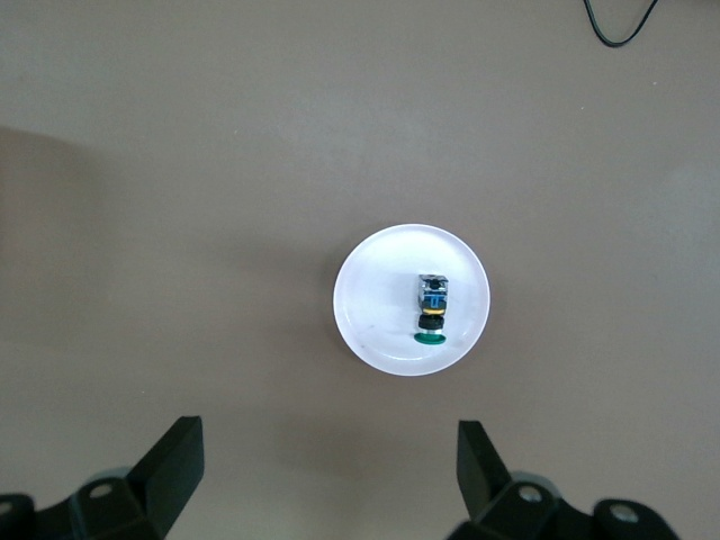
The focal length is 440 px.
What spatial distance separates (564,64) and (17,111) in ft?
2.06

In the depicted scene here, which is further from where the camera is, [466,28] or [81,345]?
[81,345]

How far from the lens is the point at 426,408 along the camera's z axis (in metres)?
0.56

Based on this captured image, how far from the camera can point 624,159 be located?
506 millimetres

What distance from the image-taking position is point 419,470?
578 mm

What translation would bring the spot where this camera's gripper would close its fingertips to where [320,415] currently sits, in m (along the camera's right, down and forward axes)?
(-0.045, 0.127, 0.401)

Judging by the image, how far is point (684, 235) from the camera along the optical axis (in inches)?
20.51

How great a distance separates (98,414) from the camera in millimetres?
566

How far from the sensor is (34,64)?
19.30 inches

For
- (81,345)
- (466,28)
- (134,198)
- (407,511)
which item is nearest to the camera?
(466,28)

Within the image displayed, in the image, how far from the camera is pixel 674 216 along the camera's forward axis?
51.7 cm

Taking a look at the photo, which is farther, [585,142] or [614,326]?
[614,326]

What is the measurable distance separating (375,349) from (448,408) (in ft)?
0.42

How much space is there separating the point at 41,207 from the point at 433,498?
0.62 metres

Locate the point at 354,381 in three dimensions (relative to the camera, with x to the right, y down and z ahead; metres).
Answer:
(-0.010, 0.141, 0.556)

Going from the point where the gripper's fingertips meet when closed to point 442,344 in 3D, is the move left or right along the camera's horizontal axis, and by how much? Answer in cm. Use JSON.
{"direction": "right", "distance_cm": 10.9}

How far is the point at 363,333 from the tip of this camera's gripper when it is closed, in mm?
374

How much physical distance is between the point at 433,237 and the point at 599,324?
239 millimetres

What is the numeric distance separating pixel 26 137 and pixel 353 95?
1.266 feet

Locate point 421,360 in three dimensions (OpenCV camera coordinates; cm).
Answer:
(7.3, 11.1, 54.3)

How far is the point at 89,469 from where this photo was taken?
58.0cm

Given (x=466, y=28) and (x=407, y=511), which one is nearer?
(x=466, y=28)

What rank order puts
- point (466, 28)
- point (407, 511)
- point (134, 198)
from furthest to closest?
point (407, 511) → point (134, 198) → point (466, 28)

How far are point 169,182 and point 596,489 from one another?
0.68 m

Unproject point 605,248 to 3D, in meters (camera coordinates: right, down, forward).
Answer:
(0.294, -0.029, 0.524)

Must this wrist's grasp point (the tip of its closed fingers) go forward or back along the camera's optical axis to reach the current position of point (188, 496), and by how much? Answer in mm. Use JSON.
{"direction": "back", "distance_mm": 28}

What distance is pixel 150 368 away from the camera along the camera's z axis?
55.4cm
